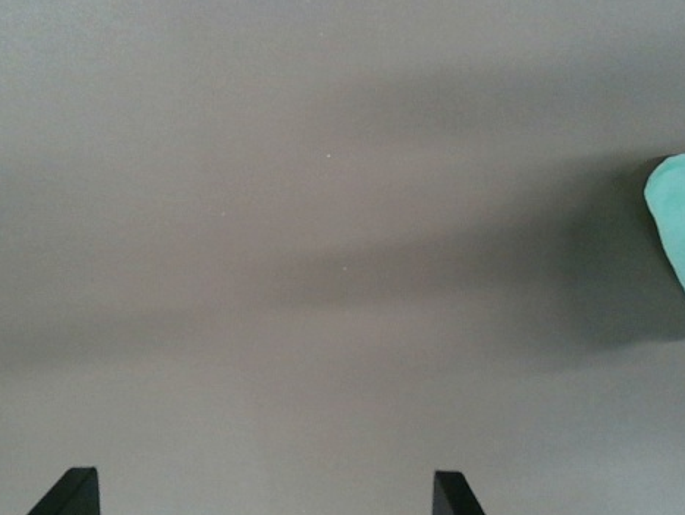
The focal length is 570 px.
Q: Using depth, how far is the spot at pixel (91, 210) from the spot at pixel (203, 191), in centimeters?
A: 6.5
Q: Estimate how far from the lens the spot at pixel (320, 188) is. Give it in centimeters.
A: 32.6
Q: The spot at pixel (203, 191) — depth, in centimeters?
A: 32.0
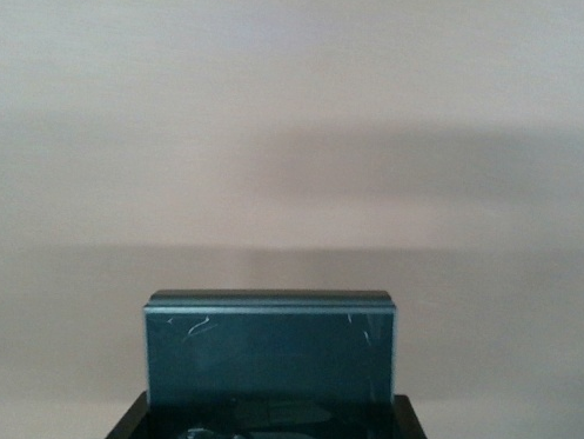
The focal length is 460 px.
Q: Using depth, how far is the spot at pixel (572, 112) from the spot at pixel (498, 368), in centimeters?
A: 13.4
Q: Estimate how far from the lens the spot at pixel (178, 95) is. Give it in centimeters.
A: 20.0
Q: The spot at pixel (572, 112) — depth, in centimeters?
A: 20.1
